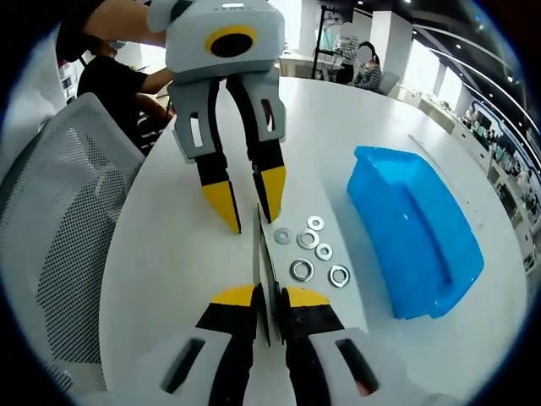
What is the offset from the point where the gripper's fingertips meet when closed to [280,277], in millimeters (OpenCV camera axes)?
(2, -8, 3)

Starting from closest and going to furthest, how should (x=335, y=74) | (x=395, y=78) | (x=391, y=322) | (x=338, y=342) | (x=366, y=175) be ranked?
(x=338, y=342) < (x=391, y=322) < (x=366, y=175) < (x=395, y=78) < (x=335, y=74)

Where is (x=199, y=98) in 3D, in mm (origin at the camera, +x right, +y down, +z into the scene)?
(-51, -76, 102)

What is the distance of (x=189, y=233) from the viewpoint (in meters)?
0.15

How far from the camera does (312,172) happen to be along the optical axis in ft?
0.67

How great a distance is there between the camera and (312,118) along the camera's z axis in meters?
0.31

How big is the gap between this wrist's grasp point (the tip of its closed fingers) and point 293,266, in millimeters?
22

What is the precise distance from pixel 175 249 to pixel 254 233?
7.2 cm

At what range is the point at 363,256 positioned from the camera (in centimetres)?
14.0

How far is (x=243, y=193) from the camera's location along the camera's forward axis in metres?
0.18

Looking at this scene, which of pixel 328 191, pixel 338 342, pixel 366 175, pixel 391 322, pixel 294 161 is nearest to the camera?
pixel 338 342

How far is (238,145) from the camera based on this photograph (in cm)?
23.4

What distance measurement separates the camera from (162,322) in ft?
0.31

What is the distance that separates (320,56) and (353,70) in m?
0.58

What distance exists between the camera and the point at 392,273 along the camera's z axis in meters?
0.12

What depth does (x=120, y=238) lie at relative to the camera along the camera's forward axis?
0.14 meters

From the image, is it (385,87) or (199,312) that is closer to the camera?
(199,312)

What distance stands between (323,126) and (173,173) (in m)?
0.26

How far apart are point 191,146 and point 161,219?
87mm

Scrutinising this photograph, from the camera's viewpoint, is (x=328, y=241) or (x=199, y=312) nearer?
(x=199, y=312)

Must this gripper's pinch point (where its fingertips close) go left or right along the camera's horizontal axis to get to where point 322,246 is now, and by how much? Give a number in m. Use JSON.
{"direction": "right", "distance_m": 0.039}

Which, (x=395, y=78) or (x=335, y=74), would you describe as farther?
(x=335, y=74)

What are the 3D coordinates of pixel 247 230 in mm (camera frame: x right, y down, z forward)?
(-21, 21, 153)

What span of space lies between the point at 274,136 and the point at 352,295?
139 mm

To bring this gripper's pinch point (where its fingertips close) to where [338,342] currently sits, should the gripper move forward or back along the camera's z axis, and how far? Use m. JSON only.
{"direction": "back", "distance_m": 0.076}

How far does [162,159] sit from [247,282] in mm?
205

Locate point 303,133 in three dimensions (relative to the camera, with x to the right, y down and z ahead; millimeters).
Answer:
(50, -117, 265)
